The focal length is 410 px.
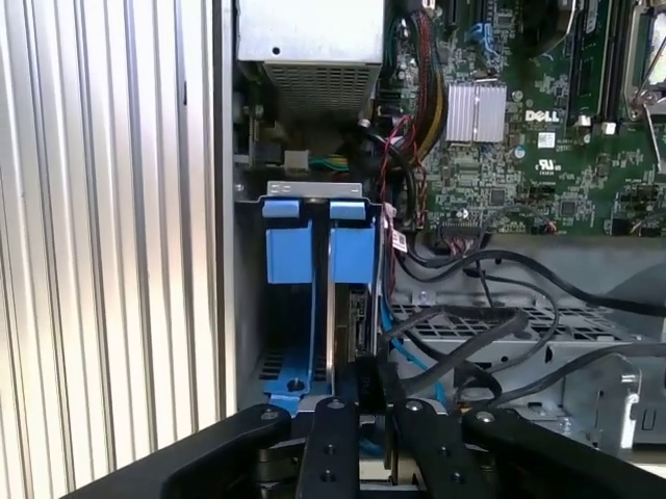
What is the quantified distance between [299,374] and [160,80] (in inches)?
10.40

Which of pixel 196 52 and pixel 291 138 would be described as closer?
pixel 291 138

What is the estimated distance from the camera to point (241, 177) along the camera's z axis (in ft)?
0.634

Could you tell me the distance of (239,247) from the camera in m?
0.195

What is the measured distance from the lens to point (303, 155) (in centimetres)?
24.4

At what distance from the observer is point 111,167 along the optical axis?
345mm

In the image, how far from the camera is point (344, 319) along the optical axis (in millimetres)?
206

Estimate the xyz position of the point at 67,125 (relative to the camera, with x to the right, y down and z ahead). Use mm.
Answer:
(-221, -108, 340)

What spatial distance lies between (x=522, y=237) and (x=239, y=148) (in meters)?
0.253

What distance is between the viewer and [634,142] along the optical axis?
1.061 ft

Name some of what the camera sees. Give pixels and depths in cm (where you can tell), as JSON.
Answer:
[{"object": "blue flat wire", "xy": [418, 362]}, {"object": "disk", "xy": [352, 255], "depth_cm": 19.6}]

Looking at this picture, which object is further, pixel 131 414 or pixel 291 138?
pixel 131 414

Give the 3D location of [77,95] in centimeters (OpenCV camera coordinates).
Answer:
(-21.1, -13.3, 33.7)

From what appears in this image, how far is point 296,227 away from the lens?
0.197m

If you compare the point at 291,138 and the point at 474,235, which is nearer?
the point at 291,138

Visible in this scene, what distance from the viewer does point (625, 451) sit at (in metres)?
0.206

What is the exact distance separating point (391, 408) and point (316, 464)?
0.038 metres

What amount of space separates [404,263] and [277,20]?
0.218 metres
